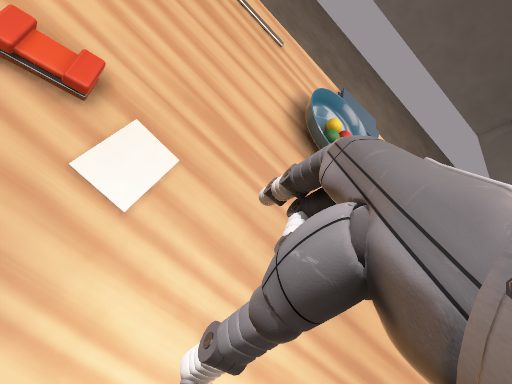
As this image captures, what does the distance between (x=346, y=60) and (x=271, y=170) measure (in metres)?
3.092

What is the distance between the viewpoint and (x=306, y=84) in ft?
2.251

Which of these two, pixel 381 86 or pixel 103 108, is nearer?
pixel 103 108

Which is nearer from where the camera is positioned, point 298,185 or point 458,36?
point 298,185

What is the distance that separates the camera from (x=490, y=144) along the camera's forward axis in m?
5.651

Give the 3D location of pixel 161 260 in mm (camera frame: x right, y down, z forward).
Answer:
(-98, 71, 319)

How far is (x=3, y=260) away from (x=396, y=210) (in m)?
0.292

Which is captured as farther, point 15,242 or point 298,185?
point 15,242

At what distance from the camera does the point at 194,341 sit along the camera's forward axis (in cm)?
30.6

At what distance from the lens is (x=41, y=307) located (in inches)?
9.57

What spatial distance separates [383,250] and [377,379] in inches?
19.21

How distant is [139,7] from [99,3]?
0.061m

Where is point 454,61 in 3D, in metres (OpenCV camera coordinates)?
(3.455, -2.271, 5.330)

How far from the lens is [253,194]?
0.442 meters

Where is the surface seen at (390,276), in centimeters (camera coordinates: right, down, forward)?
(2.7, 1.7, 6.1)

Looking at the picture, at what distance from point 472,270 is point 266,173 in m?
0.431

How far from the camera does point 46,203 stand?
274 millimetres

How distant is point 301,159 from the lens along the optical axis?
0.554 metres

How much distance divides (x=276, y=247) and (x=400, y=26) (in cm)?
635.0

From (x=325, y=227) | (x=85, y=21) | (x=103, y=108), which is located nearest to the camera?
(x=325, y=227)

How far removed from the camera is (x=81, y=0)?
15.37 inches

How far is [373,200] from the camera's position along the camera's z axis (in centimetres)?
7.5

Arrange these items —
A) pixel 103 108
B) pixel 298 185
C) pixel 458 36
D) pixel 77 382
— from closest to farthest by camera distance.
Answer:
pixel 298 185, pixel 77 382, pixel 103 108, pixel 458 36
